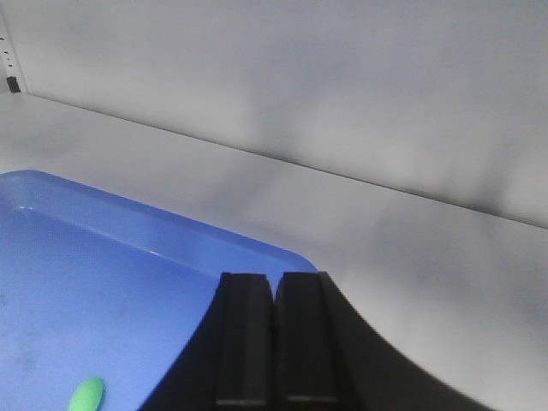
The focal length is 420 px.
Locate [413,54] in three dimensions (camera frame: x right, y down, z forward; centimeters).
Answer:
(12.4, -12.2, 37.8)

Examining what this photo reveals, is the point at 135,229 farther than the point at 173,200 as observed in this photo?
No

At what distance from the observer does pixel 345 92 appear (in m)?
0.424

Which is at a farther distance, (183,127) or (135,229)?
(183,127)

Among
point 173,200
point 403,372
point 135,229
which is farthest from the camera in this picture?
point 173,200

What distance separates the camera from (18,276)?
12.95 inches

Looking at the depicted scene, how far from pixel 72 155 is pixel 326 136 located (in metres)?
0.294

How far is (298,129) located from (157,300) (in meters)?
0.245

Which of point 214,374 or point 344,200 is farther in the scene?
point 344,200

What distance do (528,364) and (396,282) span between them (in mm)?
98

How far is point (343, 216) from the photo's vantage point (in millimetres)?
403

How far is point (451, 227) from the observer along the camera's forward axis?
0.393m

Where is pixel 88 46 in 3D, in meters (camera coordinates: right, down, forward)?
(-0.240, -0.189, 0.557)

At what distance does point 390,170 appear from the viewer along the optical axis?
44.3cm

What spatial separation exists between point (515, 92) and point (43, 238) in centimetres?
41.7

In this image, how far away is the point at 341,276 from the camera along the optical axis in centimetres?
33.7

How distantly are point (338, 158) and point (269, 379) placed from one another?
0.399 metres

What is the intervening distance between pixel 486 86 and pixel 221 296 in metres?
0.342

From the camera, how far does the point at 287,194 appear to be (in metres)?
0.434

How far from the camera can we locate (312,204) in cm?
42.0

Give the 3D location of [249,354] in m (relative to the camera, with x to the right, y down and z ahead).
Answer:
(-0.005, 0.033, 0.085)

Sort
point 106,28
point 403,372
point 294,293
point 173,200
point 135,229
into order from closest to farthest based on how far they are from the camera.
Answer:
point 403,372 → point 294,293 → point 135,229 → point 173,200 → point 106,28

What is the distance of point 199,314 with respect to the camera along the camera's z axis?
0.300 metres
